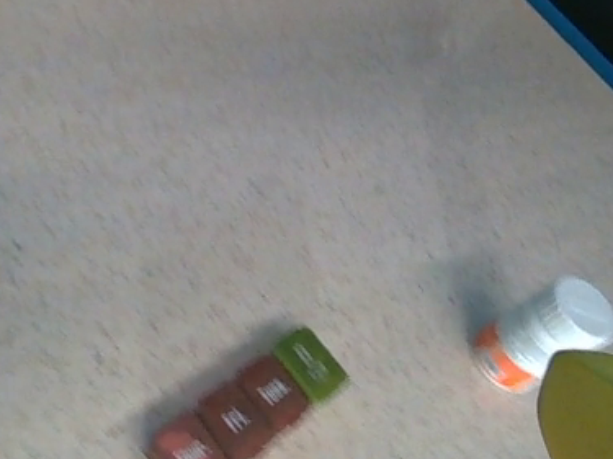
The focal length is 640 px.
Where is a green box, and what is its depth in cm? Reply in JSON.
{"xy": [303, 353], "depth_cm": 35.8}
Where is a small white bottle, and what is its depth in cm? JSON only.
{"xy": [568, 314], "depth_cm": 36.0}
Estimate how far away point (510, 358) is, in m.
0.40
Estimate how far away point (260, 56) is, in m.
0.56
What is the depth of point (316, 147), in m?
0.51
